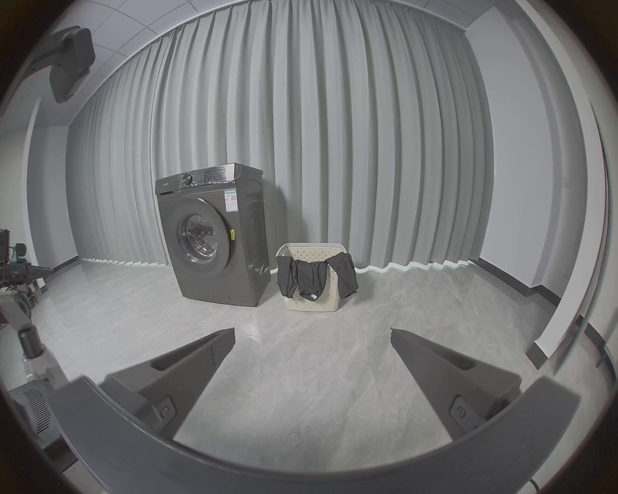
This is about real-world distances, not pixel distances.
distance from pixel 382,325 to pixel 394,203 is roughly nine hundred fifty-one millimetres
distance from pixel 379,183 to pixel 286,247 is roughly eight hundred ninety-eight millimetres
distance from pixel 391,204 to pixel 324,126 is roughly seven hundred ninety-nine millimetres
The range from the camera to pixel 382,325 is eight hundred twenty-one millimetres.
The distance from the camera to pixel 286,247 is one thousand seventy-two millimetres.
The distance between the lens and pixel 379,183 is one thousand two hundred fifty-two millimetres.
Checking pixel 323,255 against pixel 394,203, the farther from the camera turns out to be pixel 394,203.
